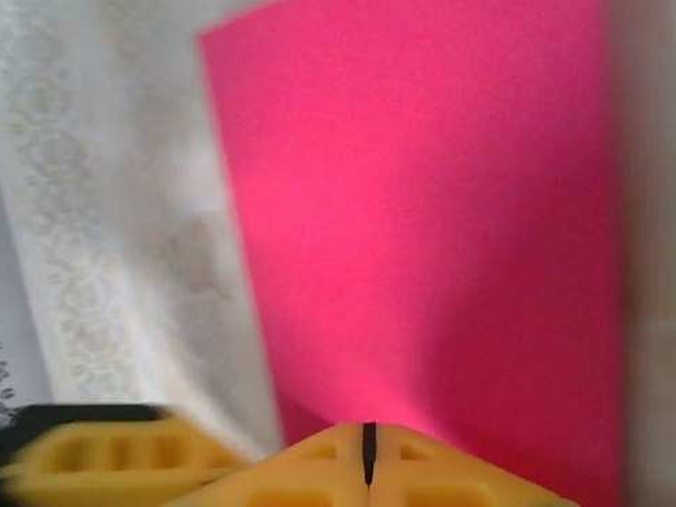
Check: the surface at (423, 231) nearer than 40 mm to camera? No.
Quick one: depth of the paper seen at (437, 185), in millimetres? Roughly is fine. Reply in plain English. The paper seen at (437, 185) sits about 100 mm away.
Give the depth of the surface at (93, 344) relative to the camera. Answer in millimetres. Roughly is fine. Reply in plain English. The depth is 377 mm.
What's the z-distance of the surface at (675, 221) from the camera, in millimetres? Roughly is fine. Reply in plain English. I'd say 62 mm.
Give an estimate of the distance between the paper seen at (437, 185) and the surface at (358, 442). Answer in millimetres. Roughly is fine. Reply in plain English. It's about 47 mm.
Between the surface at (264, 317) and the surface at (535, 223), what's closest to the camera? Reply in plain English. The surface at (535, 223) is closer.
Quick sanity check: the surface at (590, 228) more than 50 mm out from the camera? Yes.
